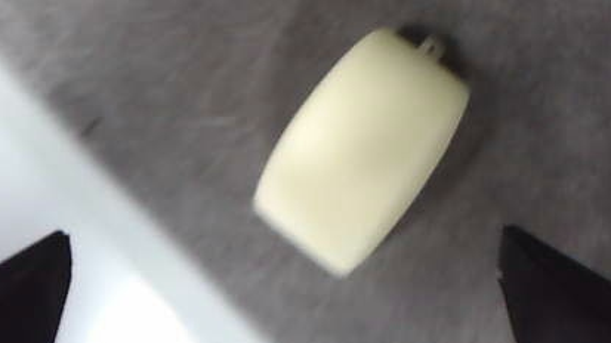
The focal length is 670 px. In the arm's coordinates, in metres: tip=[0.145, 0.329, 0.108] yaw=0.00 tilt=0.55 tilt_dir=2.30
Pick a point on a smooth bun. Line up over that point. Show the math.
Smooth bun: pixel (360, 148)
Spot straight below the gripper: (350, 219)
Gap right in the picture: about 0.002 m
Gap up in the picture: about 0.017 m
Picture right, in the arm's axes = (cos(yaw), sin(yaw)) = (cos(0.00), sin(0.00)) = (1.000, 0.000)
Picture up, in the arm's axes = (-sin(yaw), cos(yaw)) = (0.000, 1.000)
Move = gap right * picture right + gap up * picture up = 0.002 * (1.000, 0.000) + 0.017 * (0.000, 1.000) = (0.002, 0.017) m
Target = tip + move = (0.145, 0.329) + (0.002, 0.017) = (0.147, 0.346) m
Length of the move = sqrt(0.002^2 + 0.017^2) = 0.017 m
Lined up before moving (within 0.02 m)? 0.017 < 0.02, so yes
